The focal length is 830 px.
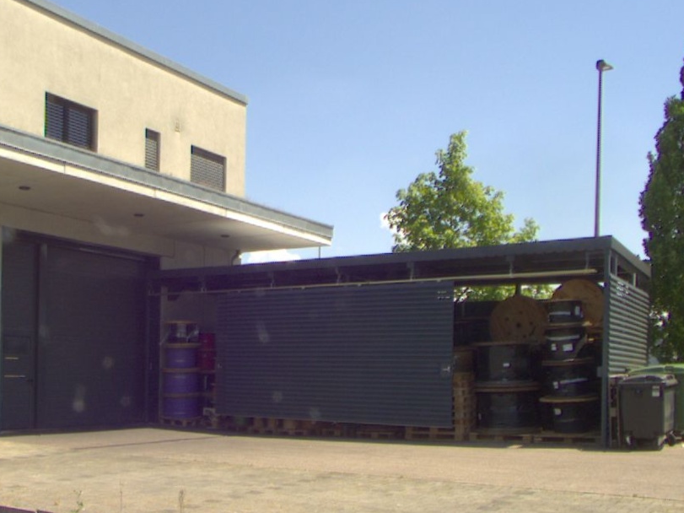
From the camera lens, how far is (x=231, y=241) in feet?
71.2

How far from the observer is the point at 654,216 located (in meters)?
19.8

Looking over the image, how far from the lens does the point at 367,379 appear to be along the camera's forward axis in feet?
56.4

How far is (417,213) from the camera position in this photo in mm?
26070

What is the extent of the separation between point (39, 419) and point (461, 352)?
9256mm

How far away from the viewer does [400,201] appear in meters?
25.9

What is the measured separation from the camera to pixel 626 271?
18.1 m

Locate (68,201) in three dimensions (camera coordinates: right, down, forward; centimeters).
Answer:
(-555, -113, 1648)

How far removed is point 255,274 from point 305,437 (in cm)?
406

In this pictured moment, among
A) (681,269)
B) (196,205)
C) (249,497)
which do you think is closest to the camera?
(249,497)

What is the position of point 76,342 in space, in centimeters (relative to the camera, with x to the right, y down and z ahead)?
(-619, 189, 1867)

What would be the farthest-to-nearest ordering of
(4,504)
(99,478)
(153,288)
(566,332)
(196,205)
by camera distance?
1. (153,288)
2. (196,205)
3. (566,332)
4. (99,478)
5. (4,504)

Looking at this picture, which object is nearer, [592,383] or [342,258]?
[592,383]

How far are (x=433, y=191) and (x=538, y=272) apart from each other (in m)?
8.42

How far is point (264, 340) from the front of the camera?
1844cm

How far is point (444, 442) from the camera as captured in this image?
16639 mm

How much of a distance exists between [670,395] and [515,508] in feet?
23.0

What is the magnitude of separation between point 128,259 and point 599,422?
11187 millimetres

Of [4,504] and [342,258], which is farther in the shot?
[342,258]

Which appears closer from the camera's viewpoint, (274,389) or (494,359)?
(494,359)

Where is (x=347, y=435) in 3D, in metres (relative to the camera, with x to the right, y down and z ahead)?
(0.11, 3.68, 17.75)

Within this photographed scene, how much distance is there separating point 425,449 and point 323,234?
837 cm

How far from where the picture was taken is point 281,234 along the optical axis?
2071cm
